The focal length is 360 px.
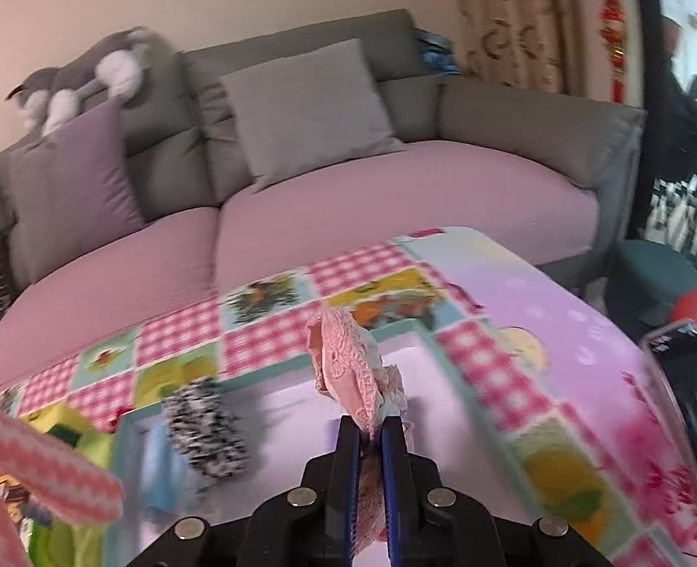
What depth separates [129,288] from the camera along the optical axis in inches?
23.24

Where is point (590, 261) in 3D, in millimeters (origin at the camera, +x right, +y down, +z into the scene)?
(595, -74, 757)

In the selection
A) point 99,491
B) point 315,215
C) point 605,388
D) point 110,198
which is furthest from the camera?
point 110,198

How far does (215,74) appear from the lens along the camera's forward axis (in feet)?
3.092

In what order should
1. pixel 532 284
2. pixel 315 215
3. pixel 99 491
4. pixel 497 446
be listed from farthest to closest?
pixel 315 215
pixel 532 284
pixel 497 446
pixel 99 491

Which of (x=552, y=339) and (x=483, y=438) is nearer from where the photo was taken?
(x=483, y=438)

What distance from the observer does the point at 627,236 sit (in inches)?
32.59

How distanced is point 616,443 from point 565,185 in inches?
25.22

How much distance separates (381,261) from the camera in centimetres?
46.3

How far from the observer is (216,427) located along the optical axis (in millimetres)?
234

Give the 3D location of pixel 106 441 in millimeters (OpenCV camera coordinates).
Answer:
(-226, 136, 256)

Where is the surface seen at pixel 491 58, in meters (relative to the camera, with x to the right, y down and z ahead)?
(0.583, -0.985, 1.254)

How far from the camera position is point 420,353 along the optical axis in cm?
30.9

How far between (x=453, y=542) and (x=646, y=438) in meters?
0.255

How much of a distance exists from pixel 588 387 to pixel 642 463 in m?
0.083

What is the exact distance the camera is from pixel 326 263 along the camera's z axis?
48.3 centimetres

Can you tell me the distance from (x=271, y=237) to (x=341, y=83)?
548mm

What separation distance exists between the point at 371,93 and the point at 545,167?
1.623ft

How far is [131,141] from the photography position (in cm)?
89.0

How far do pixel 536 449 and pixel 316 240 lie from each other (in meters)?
0.453

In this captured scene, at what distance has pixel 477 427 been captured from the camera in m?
0.224

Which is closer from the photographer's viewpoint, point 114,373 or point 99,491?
point 99,491

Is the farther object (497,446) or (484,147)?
(484,147)
